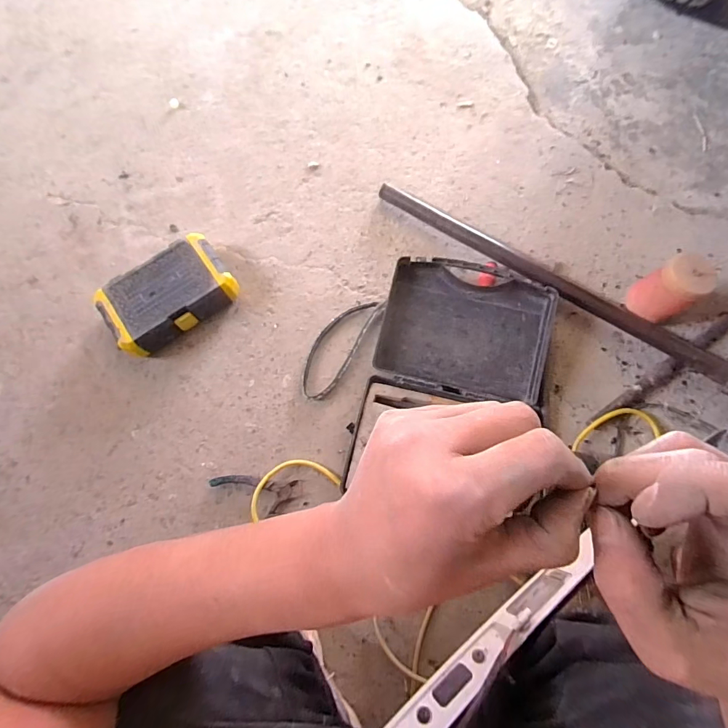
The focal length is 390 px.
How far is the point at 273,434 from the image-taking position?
720 mm

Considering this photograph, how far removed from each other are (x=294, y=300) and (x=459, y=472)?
69.7 cm

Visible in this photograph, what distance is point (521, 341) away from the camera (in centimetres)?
71.8

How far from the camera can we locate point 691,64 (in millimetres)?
979

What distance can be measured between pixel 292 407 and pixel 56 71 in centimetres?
112.1

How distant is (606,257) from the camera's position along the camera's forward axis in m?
0.820

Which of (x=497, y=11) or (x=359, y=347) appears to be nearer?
(x=359, y=347)

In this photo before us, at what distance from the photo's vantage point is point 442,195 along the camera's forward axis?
2.868ft

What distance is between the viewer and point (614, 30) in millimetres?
1019

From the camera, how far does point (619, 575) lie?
157 mm

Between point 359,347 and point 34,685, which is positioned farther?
point 359,347

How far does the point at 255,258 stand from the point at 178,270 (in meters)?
0.154

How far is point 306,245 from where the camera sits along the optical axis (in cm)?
83.6

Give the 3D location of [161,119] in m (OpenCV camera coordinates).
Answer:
(-0.487, -0.588, 0.946)

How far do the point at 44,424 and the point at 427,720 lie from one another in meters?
0.804

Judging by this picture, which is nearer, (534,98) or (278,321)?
(278,321)

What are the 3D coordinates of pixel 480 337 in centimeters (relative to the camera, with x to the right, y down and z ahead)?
(21.6, -5.0, 73.1)

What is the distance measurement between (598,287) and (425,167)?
0.458 m

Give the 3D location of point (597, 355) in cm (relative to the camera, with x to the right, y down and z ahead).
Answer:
(45.4, -1.6, 76.3)

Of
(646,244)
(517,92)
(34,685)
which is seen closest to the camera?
(34,685)

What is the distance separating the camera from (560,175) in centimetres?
88.6

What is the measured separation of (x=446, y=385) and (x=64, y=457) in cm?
72.3

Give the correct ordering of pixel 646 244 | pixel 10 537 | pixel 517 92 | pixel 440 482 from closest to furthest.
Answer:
pixel 440 482
pixel 10 537
pixel 646 244
pixel 517 92
